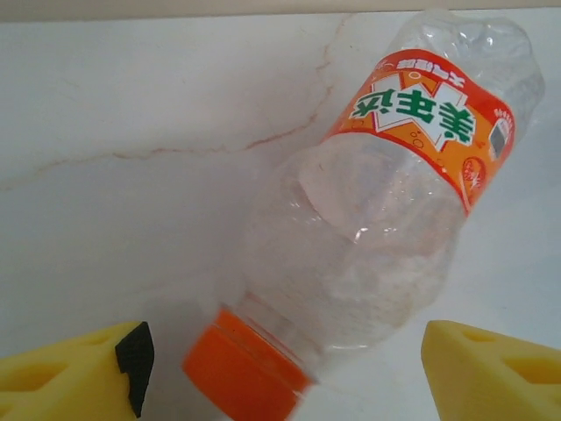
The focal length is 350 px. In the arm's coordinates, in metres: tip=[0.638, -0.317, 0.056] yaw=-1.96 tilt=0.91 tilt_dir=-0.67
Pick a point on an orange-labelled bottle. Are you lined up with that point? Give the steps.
Orange-labelled bottle: pixel (386, 220)
Going straight down, the gripper lands at: (286, 338)
Offset right in the picture ≈ 0.017 m
Offset up in the picture ≈ 0.027 m
Picture right, in the arm's axes = (cos(yaw), sin(yaw)) = (cos(-1.96), sin(-1.96)) = (-0.379, -0.925)
Picture up, in the arm's axes = (-sin(yaw), cos(yaw)) = (0.925, -0.379)
Move = offset right × picture right + offset up × picture up = 0.017 × (-0.379, -0.925) + 0.027 × (0.925, -0.379) = (0.019, -0.026) m
Goal = tip + move = (0.638, -0.317) + (0.019, -0.026) = (0.657, -0.343) m
Distance to move = √(0.019² + (-0.026)²) = 0.032 m
Lined up (within 0.02 m)? 0.032 ≥ 0.02, so no
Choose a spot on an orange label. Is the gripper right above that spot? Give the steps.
Orange label: pixel (429, 123)
Going straight down, the gripper lands at: (286, 338)
Offset right in the picture ≈ 0.031 m
Offset up in the picture ≈ 0.054 m
Picture right, in the arm's axes = (cos(yaw), sin(yaw)) = (cos(-1.96), sin(-1.96)) = (-0.379, -0.925)
Picture up, in the arm's axes = (-sin(yaw), cos(yaw)) = (0.925, -0.379)
Move = offset right × picture right + offset up × picture up = 0.031 × (-0.379, -0.925) + 0.054 × (0.925, -0.379) = (0.038, -0.049) m
Goal = tip + move = (0.638, -0.317) + (0.038, -0.049) = (0.676, -0.366) m
Distance to move = √(0.038² + (-0.049)²) = 0.062 m
Lined up (within 0.02 m)? 0.062 ≥ 0.02, so no
